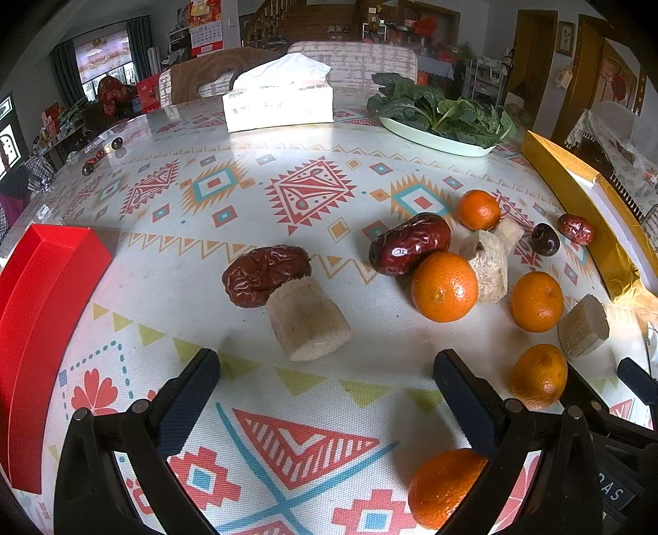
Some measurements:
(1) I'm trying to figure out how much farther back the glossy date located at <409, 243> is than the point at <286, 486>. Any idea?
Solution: approximately 40 mm
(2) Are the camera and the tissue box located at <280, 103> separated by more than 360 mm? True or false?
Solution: false
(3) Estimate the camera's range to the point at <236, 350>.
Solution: approximately 114 mm
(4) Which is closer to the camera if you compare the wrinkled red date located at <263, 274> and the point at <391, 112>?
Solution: the wrinkled red date located at <263, 274>
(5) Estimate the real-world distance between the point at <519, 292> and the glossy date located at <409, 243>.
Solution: approximately 71 mm
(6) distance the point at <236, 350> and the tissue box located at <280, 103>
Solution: approximately 277 mm
